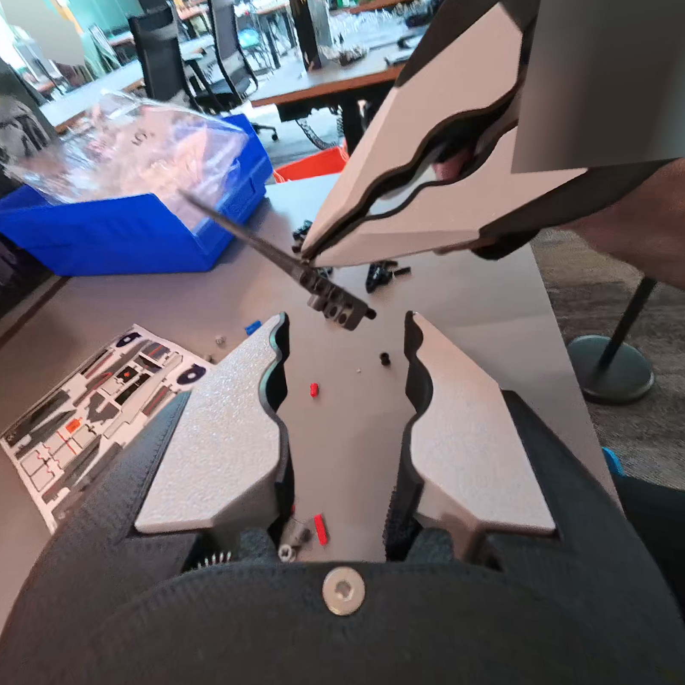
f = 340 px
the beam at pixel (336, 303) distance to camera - 142 mm
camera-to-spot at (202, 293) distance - 388 mm
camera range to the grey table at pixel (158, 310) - 384 mm
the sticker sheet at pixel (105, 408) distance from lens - 290 mm
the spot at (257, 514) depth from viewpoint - 68 mm
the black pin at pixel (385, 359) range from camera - 257 mm
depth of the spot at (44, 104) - 3216 mm
